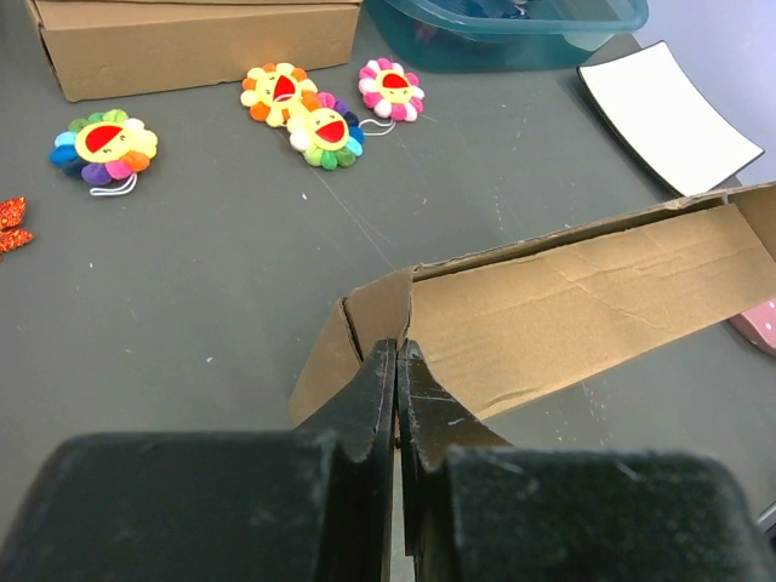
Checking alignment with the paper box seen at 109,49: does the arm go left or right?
Left.
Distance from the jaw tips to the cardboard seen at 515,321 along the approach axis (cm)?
Around 3.8 cm.
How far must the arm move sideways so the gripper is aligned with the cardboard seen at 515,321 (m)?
Right 0.050 m.
